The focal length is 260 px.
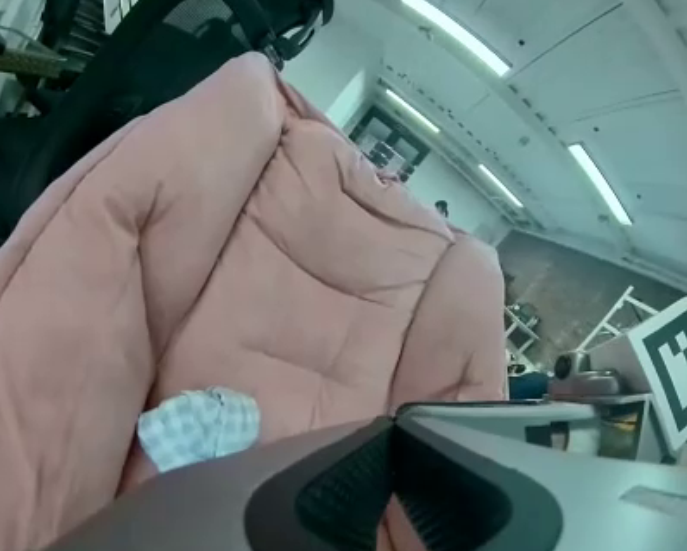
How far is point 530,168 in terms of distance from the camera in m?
3.594

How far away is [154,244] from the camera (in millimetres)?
257

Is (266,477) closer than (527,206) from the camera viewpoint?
Yes

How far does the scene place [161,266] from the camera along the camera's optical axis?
26.8 cm

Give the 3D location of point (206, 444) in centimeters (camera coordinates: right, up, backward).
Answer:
(-15.6, -17.8, -24.1)

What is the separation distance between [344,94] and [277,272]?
488.7cm

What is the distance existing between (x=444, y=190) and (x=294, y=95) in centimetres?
519.3

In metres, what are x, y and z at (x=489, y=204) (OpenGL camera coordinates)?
(2.966, 1.531, -4.790)

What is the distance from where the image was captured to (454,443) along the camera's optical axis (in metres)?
0.074

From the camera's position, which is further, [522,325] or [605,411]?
[522,325]

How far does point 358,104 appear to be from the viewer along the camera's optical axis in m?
4.946

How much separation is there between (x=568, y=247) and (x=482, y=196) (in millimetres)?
2021

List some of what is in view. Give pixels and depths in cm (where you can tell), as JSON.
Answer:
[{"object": "cloth", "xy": [195, 425], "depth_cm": 24.1}, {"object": "black office chair", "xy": [185, 11]}]

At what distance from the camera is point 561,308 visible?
10.961 ft

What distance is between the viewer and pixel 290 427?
36.3 centimetres

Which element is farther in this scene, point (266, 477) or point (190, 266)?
point (190, 266)

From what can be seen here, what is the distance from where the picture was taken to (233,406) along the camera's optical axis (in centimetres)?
27.8

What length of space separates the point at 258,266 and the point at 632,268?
193.93 inches
